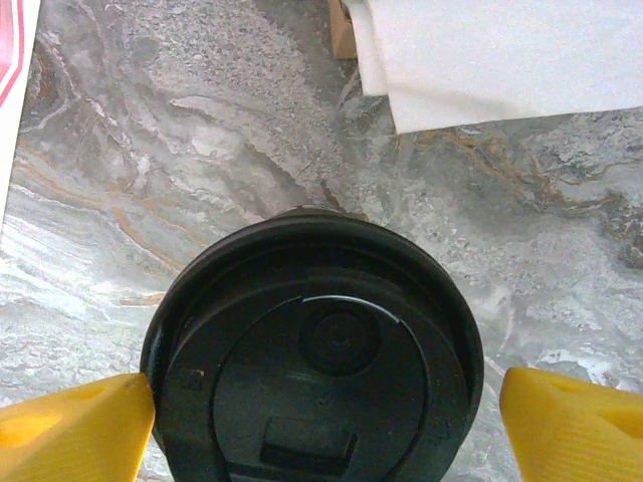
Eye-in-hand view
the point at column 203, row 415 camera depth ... 86 millimetres
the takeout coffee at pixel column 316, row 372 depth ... 85 millimetres
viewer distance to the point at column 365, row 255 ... 88 millimetres
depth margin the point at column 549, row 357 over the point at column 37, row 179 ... 40 millimetres
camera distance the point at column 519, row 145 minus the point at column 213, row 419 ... 109 millimetres
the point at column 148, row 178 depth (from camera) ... 192 millimetres
